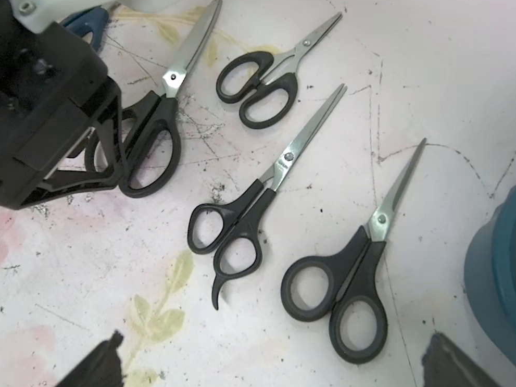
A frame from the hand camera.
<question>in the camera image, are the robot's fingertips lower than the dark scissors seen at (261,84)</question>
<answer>yes</answer>
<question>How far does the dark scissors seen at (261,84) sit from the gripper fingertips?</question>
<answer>193 millimetres</answer>
